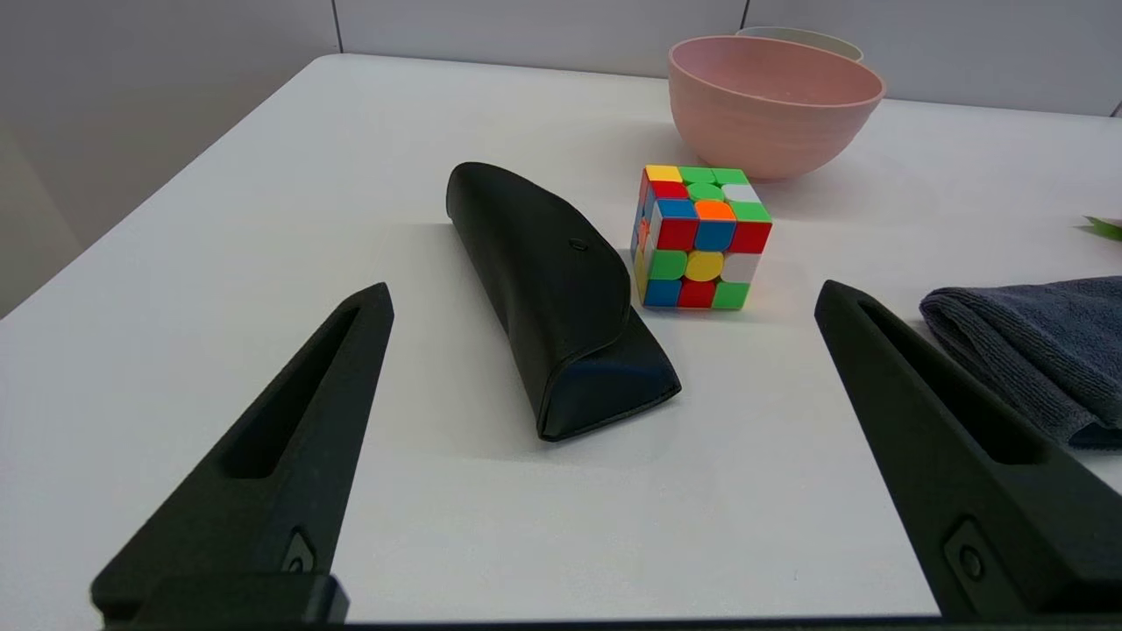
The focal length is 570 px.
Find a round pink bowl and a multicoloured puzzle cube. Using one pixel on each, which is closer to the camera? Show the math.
Round pink bowl: pixel (761, 106), depth ≈ 34.2 cm
Multicoloured puzzle cube: pixel (703, 220), depth ≈ 26.3 cm
Depths: 26.3 < 34.2
Closer to the camera: multicoloured puzzle cube
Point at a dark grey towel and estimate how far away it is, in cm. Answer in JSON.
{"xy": [1030, 334], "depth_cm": 25.0}
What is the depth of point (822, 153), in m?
0.38
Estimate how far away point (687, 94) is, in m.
0.37
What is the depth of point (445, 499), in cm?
20.9
